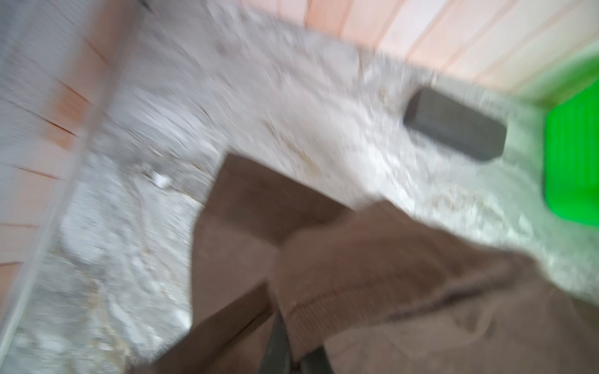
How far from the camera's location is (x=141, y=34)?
1.070ft

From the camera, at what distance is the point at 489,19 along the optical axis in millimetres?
317

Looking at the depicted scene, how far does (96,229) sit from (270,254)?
0.232 m

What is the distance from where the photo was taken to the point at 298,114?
13.25 inches

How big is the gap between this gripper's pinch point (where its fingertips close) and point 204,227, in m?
0.234

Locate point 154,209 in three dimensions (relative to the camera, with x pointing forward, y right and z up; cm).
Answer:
(29.0, -19.1, -2.1)

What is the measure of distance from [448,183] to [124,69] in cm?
53.7

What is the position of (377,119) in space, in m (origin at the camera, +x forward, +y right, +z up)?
(0.352, 0.141, 0.116)

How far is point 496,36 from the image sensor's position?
336 millimetres

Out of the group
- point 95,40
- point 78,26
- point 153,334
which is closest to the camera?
point 153,334

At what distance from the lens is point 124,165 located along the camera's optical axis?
29.4 cm

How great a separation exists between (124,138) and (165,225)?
0.133 meters

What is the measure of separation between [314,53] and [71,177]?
0.399 meters

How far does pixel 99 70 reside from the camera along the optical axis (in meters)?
0.320

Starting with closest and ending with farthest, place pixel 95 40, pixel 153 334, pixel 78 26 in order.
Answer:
pixel 153 334, pixel 78 26, pixel 95 40

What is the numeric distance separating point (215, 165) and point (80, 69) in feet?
0.802

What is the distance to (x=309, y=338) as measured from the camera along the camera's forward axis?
7.0cm

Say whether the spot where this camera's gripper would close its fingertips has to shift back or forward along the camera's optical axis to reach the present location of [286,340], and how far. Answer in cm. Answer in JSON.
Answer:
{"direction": "back", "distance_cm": 2.4}

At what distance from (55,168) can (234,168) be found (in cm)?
27.1

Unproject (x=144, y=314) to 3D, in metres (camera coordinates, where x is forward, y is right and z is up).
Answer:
(0.269, -0.190, -0.145)

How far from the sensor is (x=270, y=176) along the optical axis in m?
0.315

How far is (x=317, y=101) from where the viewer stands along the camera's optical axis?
13.54 inches

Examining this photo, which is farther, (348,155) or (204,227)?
(348,155)

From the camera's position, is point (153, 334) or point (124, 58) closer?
point (153, 334)

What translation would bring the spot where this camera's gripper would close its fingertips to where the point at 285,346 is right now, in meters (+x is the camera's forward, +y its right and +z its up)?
(-0.027, -0.002, 0.005)

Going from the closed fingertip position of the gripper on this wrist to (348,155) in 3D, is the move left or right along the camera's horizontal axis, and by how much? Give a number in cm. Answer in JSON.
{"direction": "right", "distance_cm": 8.8}

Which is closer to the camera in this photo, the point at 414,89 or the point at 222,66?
the point at 222,66
